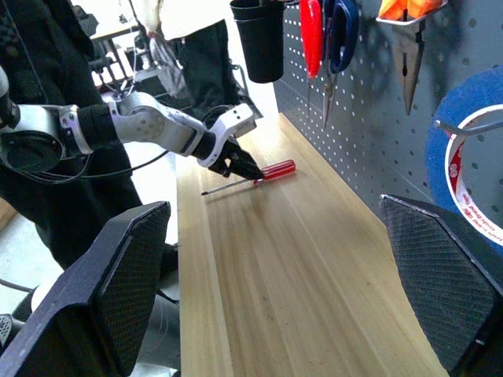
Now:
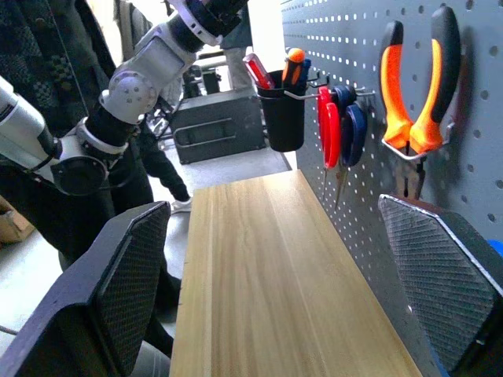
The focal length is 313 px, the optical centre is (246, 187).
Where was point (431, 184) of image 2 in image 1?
[428, 62]
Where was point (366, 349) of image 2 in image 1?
[370, 256]
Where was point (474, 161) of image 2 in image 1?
[476, 13]
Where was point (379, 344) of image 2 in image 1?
[381, 250]
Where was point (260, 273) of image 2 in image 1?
[256, 209]
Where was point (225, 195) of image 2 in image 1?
hidden
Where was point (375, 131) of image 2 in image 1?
[363, 30]
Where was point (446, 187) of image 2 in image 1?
[444, 57]
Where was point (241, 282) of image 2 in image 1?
[239, 219]
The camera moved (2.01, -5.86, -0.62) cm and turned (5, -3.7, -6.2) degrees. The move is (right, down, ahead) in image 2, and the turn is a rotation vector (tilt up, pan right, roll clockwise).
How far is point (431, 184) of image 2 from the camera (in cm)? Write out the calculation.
In image 1: (428, 62)
Lens distortion: small
Without the rotation = (428, 62) rotated by (-5, 3.7, 6.2) degrees = (462, 110)
Parallax in y = 110 - 184 = -74 px
Pixels from centre = 110 - 187 = -77 px
Depth = (focal length · move down - pixels from centre · move ahead) / parallax = (313 · (-5.86) - (-77) · (-0.62)) / (-74) = (-1834.18 - 47.74) / (-74) = -1881.92 / (-74) = 25.4 cm
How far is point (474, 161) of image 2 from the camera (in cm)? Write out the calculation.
In image 1: (476, 13)
Lens distortion: small
Without the rotation = (476, 13) rotated by (-5, 3.7, 6.2) degrees = (515, 66)
Parallax in y = 66 - 161 = -95 px
Pixels from centre = 66 - 187 = -121 px
Depth = (focal length · move down - pixels from centre · move ahead) / parallax = (313 · (-5.86) - (-121) · (-0.62)) / (-95) = (-1834.18 - 75.02) / (-95) = -1909.2 / (-95) = 20.1 cm
